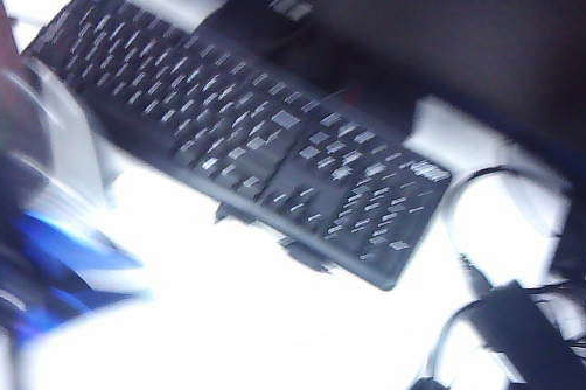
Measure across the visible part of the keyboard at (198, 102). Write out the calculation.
Real span ≈ 43.9 cm
Edge pixels: (58, 14), (418, 241)
Apparent span = √((418 - 58)² + (241 - 14)²) = 426 px
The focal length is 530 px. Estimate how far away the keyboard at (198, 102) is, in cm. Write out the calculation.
Depth = focal length × real span / apparent span = 530 × 43.9 / 426 = 54.6 cm
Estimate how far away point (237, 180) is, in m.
0.511
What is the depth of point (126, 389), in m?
0.438
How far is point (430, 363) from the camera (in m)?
0.481
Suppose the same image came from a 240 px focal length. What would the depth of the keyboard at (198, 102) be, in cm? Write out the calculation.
Depth = focal length × real span / apparent span = 240 × 43.9 / 426 = 24.7 cm
